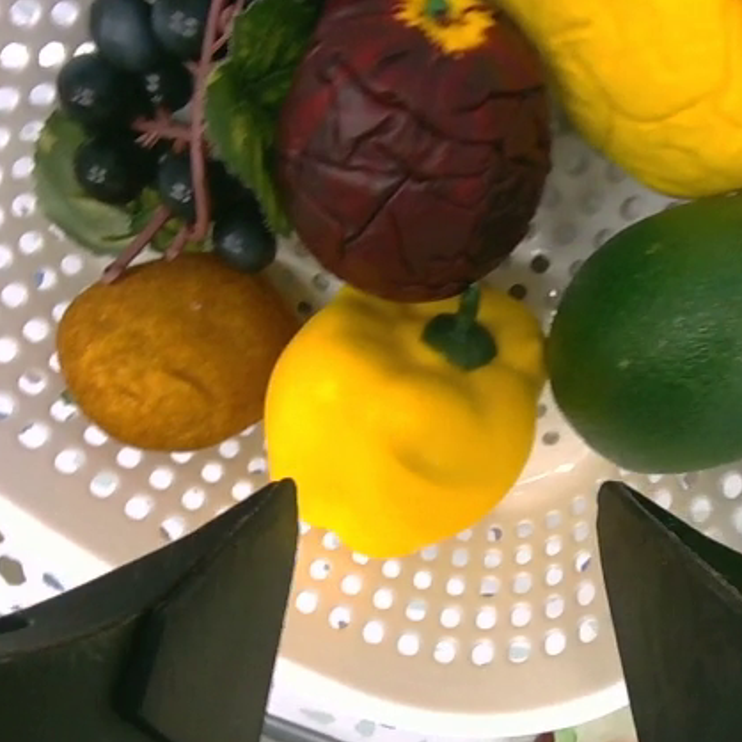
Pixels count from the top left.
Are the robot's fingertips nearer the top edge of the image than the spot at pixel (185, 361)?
No.
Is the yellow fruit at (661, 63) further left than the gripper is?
no
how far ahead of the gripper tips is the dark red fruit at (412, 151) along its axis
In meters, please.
About 0.05 meters along the axis.
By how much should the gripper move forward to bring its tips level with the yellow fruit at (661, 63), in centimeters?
7 centimeters or so.
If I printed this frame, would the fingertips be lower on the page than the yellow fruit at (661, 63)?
Yes.
